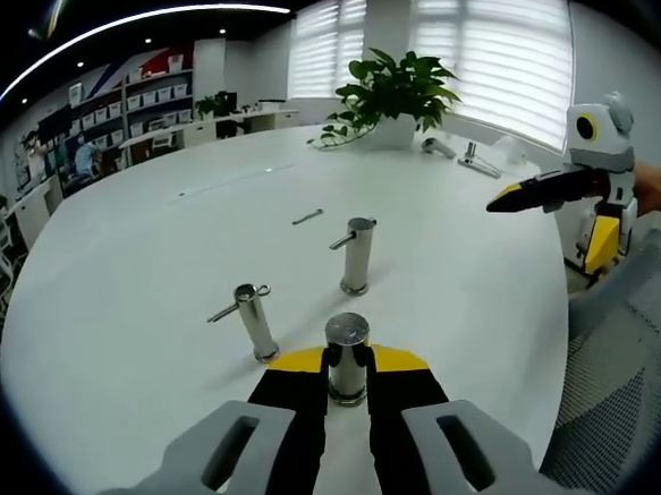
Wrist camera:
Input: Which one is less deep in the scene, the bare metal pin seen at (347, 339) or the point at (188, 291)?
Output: The bare metal pin seen at (347, 339)
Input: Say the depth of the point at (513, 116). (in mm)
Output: 1421 millimetres
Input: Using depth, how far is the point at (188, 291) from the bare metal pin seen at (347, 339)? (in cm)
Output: 17.3 centimetres
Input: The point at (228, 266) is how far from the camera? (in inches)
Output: 9.1 inches
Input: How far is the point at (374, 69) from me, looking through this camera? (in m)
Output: 0.609 metres
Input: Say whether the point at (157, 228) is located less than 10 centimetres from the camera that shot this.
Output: No
